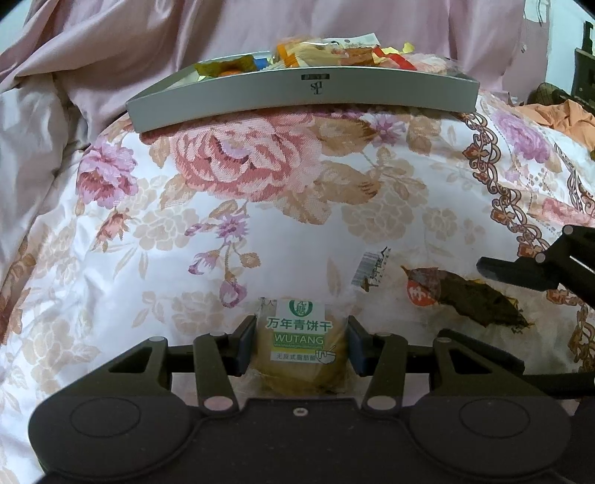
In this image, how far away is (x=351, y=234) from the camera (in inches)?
8.35

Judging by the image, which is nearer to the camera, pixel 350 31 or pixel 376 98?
pixel 376 98

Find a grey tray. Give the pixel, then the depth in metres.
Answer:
(298, 93), 0.211 metres

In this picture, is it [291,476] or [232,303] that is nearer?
[291,476]

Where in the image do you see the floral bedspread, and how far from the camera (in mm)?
[260, 209], 234 mm

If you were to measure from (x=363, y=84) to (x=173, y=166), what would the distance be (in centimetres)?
20.1

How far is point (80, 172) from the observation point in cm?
24.2

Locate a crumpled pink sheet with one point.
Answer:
(112, 45)

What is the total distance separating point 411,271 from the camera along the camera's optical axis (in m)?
0.187

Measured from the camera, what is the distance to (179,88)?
0.645 feet

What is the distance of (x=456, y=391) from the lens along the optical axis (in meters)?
0.057

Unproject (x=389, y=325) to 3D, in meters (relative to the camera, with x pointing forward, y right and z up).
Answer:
(0.163, 0.055, -0.043)

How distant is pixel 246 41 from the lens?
41.0 centimetres

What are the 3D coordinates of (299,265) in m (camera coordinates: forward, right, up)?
(0.197, -0.001, -0.007)

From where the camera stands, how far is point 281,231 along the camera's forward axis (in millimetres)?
216

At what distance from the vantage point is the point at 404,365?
7.5 cm

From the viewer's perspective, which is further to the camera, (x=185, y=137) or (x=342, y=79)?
(x=185, y=137)

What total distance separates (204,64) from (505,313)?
0.338 meters

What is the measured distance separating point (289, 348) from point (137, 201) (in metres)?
0.233

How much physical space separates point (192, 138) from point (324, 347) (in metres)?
0.235
